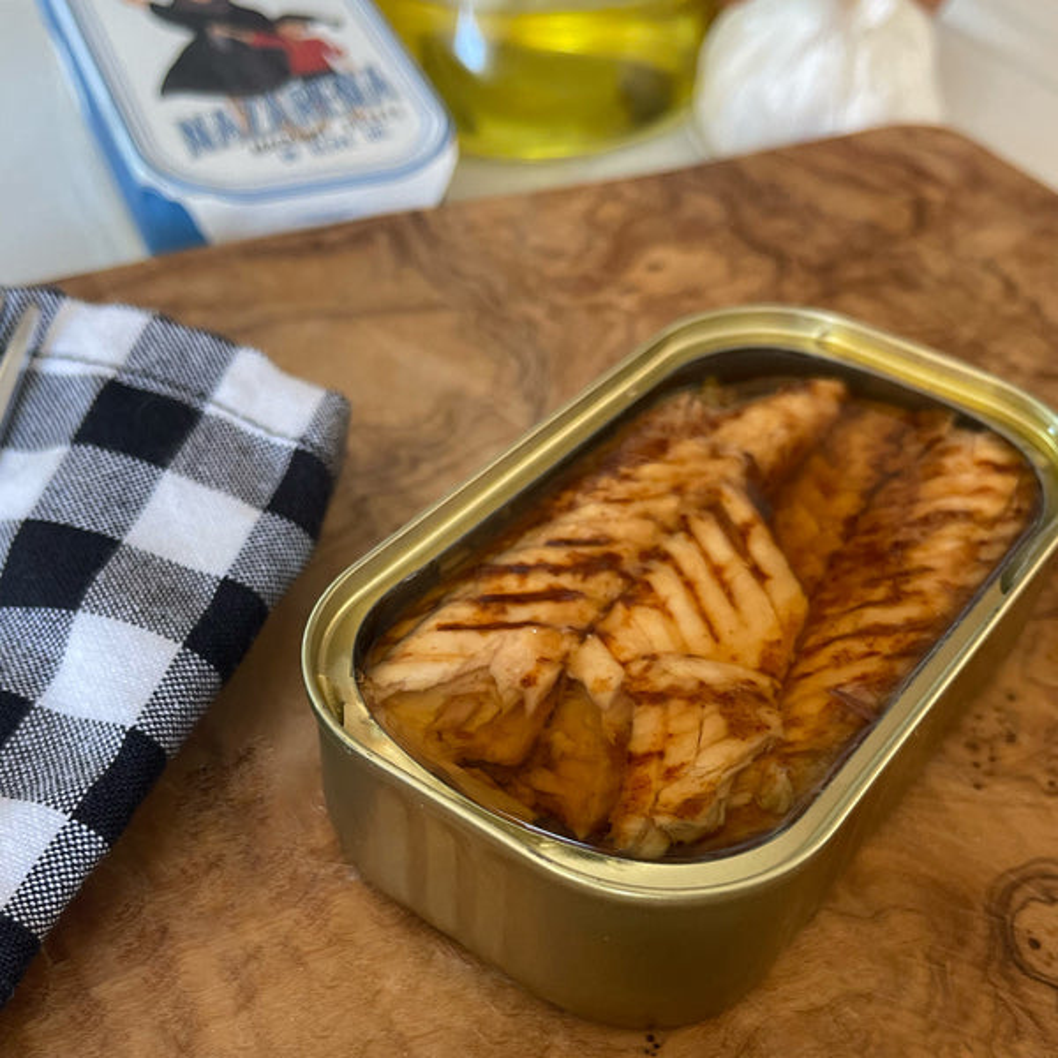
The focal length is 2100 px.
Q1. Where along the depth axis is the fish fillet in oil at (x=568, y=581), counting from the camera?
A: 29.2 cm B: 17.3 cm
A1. A

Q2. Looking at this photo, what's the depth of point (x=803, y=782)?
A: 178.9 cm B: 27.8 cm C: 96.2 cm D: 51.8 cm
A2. B

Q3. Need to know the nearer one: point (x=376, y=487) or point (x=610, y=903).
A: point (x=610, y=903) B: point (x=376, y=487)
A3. A

